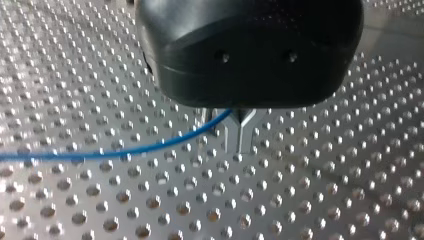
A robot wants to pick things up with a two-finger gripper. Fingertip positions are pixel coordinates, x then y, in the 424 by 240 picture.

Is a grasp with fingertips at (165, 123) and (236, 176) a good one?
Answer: Yes

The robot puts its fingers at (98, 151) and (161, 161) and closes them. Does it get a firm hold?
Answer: No

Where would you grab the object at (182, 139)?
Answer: [[99, 134], [221, 165]]

